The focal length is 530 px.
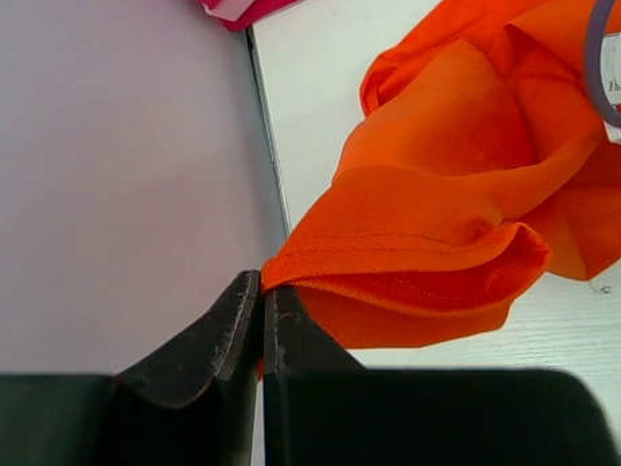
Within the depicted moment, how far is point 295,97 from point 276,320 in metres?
0.494

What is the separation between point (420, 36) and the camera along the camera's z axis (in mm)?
478

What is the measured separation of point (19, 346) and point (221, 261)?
220 millimetres

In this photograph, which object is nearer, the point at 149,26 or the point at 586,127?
the point at 586,127

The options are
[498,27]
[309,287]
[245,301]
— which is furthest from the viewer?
[498,27]

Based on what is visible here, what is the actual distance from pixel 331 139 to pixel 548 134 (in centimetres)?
22.4

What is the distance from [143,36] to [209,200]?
0.539 feet

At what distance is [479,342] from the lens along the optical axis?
49.5 cm

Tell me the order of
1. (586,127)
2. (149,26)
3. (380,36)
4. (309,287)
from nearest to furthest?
1. (309,287)
2. (586,127)
3. (149,26)
4. (380,36)

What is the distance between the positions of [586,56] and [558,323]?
0.819 ft

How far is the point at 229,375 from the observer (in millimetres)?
77

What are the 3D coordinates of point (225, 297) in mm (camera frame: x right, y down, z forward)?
(-20, 15, 120)

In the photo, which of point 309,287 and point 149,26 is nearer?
point 309,287

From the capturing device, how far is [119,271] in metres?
0.403

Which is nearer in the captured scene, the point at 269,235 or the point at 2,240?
the point at 2,240

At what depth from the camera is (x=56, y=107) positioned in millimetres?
376

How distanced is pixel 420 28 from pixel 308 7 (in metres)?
0.138

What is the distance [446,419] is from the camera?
0.033 m

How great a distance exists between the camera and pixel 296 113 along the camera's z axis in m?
0.570

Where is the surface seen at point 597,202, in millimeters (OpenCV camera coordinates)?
(216, -23, 402)

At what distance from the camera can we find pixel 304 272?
140 millimetres

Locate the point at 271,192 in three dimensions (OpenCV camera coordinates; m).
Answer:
(-0.047, -0.048, 0.613)

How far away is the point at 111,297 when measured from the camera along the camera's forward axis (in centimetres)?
39.3
